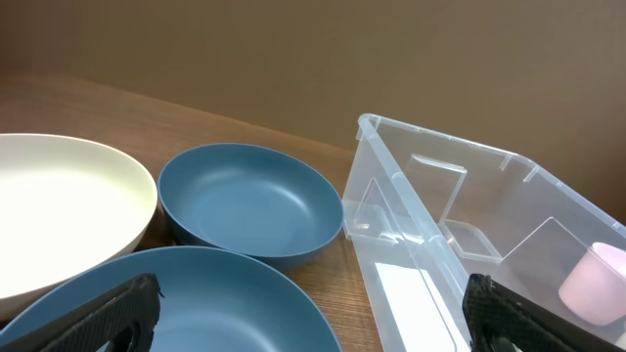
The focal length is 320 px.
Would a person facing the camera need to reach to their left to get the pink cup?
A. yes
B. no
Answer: A. yes
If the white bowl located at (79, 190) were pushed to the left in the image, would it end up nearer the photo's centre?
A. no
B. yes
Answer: A. no
